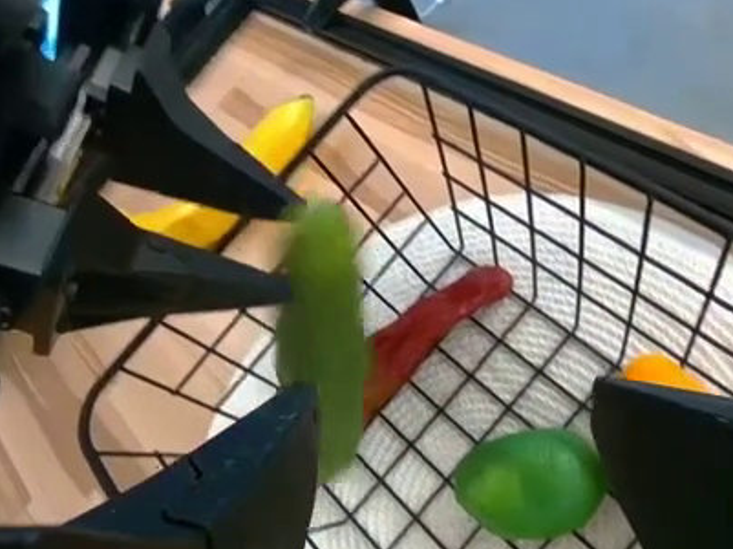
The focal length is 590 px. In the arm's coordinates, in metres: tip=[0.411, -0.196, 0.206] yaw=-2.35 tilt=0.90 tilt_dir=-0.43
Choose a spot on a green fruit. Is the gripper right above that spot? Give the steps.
Green fruit: at (529, 476)
Spot straight below the gripper: (593, 514)
Error right in the picture ≈ -0.023 m
Error up in the picture ≈ 0.015 m
Picture right, in the arm's axes = (cos(yaw), sin(yaw)) = (cos(-2.35), sin(-2.35)) = (-0.703, -0.711)
Picture up, in the arm's axes = (-sin(yaw), cos(yaw)) = (0.711, -0.703)
Move = error right × picture right + error up × picture up = -0.023 × (-0.703, -0.711) + 0.015 × (0.711, -0.703) = (0.027, 0.006) m
New position = tip + move = (0.411, -0.196) + (0.027, 0.006) = (0.438, -0.190) m
Length of the move = √(0.027² + 0.006²) = 0.028 m
Lined up (within 0.02 m)? 0.028 ≥ 0.02, so no
